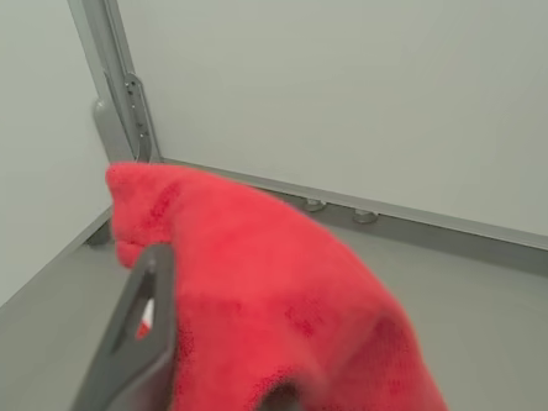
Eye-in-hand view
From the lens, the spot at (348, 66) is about 784 mm away.
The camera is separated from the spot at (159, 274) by 97 mm.
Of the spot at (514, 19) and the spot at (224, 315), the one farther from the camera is the spot at (514, 19).
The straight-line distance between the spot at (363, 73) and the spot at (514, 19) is 177 mm.
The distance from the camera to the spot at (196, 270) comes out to 93 mm.
